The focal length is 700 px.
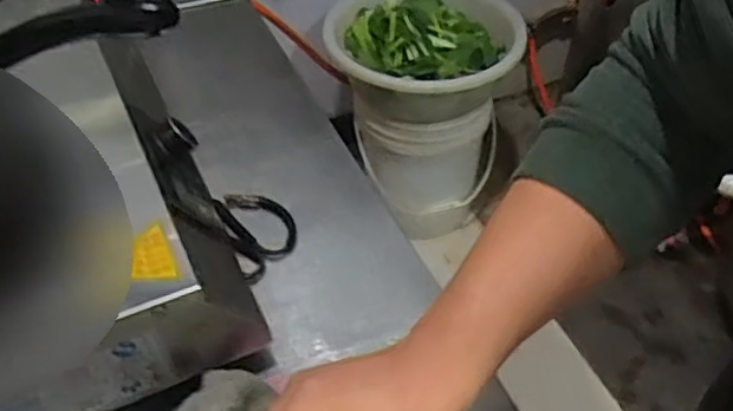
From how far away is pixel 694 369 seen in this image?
1.388 meters

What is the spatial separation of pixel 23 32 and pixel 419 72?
103.3 cm

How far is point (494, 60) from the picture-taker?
1.400m

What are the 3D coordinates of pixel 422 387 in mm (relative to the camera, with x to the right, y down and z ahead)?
(28, 92, 346)

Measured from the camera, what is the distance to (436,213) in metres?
1.627

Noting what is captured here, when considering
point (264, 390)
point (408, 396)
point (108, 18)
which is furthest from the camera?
point (264, 390)

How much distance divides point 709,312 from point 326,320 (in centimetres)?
113.2

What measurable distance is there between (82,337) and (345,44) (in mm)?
1093

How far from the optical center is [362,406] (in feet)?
1.095

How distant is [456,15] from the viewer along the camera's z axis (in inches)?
57.68

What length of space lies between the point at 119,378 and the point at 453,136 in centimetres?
102.9

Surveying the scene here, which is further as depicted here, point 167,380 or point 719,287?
point 719,287

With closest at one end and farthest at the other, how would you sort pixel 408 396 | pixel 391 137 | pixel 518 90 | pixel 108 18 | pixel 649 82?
1. pixel 408 396
2. pixel 649 82
3. pixel 108 18
4. pixel 391 137
5. pixel 518 90

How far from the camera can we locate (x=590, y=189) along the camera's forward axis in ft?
1.293

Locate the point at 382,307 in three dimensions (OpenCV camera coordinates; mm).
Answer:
(15, 90, 609)

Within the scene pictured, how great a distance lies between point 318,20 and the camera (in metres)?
1.712

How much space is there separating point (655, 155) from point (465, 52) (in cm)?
108.6

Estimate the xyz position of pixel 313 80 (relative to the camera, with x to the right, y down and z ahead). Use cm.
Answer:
(-11.2, -27.6, 160.2)

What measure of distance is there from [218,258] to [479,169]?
3.440 ft

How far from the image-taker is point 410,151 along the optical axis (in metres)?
1.439

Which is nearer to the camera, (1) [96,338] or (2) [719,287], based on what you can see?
(1) [96,338]

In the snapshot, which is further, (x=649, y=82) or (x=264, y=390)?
(x=264, y=390)

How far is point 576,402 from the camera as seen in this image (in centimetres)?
122.8
